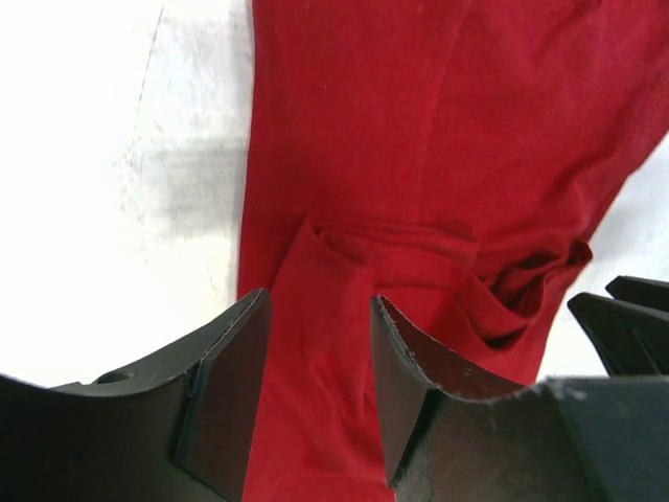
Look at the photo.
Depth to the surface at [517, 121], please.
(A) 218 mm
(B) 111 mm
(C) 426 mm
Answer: (A) 218 mm
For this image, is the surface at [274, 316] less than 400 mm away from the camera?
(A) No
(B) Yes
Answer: (B) Yes
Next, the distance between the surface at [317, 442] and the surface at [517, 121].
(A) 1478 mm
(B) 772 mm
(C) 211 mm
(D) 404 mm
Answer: (C) 211 mm
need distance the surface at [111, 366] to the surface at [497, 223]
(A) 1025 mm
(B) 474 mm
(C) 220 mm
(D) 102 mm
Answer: (C) 220 mm
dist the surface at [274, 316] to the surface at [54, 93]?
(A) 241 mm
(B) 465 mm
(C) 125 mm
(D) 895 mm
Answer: (C) 125 mm
